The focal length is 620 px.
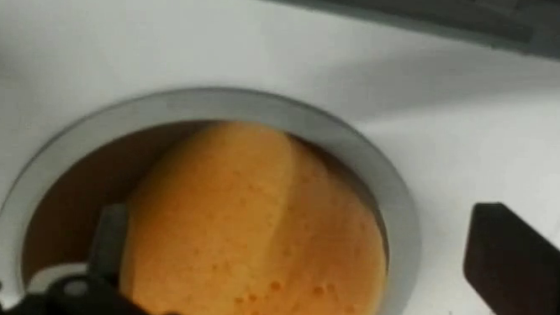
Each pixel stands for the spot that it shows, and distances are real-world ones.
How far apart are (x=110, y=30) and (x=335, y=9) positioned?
0.242ft

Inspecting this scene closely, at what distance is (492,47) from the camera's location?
219 millimetres

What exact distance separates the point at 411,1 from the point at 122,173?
4.85 inches

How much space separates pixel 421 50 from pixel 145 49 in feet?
0.30

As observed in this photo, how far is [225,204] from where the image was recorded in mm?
211

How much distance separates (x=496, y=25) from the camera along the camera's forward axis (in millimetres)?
236

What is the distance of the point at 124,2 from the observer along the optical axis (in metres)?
0.19

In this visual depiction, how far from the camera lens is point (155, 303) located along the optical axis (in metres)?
0.20

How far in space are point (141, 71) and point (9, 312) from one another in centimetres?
11.0

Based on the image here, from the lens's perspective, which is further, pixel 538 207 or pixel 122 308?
pixel 538 207

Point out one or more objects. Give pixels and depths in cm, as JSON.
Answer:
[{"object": "round sink", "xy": [211, 102], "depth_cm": 20.9}, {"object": "orange sponge", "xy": [256, 238], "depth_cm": 20.8}]

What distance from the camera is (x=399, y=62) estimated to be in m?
0.22

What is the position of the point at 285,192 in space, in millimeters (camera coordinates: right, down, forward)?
(1, 12, 214)

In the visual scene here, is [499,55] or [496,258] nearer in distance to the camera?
[496,258]

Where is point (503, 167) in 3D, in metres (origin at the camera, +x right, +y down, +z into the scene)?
(0.081, 0.004, 0.242)

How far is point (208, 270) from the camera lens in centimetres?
20.5

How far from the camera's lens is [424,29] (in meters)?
0.21

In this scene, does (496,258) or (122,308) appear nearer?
(122,308)
